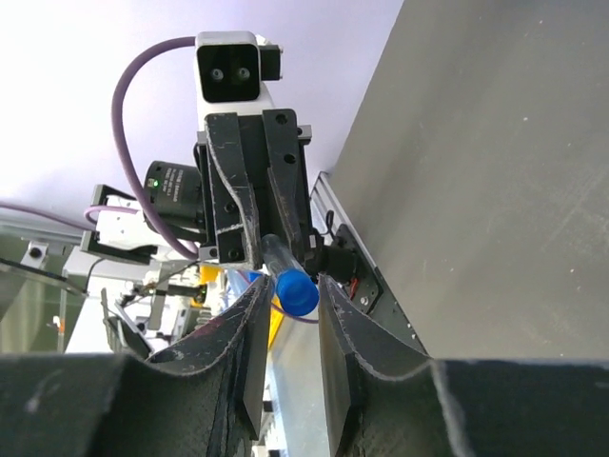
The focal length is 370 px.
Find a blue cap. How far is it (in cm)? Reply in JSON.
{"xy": [297, 290], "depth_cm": 11.6}
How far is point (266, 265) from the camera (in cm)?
16.0
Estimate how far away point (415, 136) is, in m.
0.572
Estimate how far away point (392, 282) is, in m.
0.563
